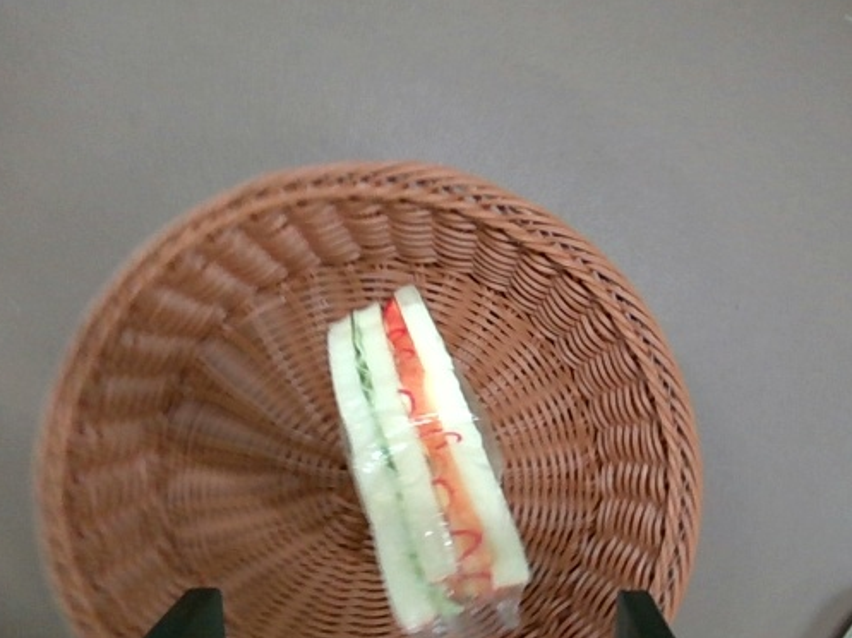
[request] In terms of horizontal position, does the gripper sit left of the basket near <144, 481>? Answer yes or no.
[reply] No.
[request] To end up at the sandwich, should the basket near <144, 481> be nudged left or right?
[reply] right
